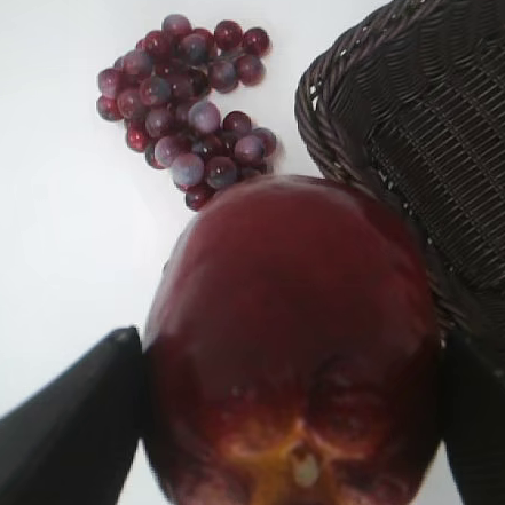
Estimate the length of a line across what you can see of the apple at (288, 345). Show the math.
Actual size ≈ 5.8 cm
Opposite edges: (146, 345), (440, 345)
Size in the image = 440 - 146 = 294 px
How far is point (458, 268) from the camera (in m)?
0.345
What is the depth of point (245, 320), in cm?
9.9
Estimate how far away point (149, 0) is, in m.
0.382
